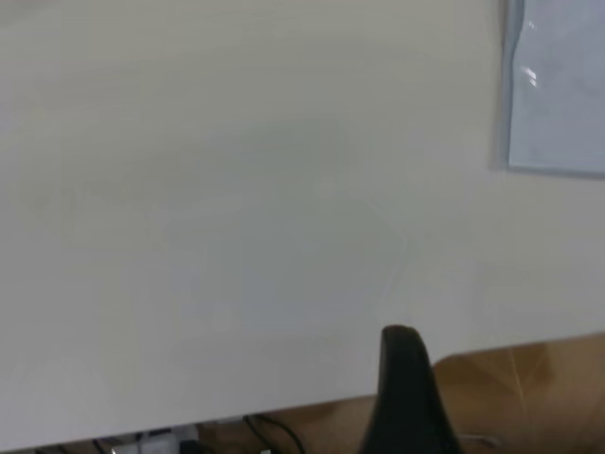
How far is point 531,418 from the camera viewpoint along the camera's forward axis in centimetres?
129.3

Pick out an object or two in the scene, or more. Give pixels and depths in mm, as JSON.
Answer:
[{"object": "bag", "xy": [558, 94], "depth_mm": 588}]

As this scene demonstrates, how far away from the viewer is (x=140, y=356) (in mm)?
535

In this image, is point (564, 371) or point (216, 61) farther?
point (564, 371)

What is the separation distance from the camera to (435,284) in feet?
1.788

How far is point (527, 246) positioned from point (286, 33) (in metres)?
0.334

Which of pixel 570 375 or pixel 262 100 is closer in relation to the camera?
pixel 262 100

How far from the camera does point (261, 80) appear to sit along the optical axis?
0.614 meters

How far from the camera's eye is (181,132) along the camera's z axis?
599 mm

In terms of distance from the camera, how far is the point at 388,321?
1.760 ft

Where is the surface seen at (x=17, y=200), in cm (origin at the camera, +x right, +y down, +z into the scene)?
(-29.1, -3.3, 58.3)

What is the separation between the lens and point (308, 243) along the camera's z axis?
561mm

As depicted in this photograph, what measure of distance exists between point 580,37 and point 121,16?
0.491 meters

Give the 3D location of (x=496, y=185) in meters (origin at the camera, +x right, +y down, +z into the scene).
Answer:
(0.184, -0.047, 0.571)

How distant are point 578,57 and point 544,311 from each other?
10.57 inches

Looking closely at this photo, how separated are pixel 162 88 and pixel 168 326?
0.253 m

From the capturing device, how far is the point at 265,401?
52.0 centimetres
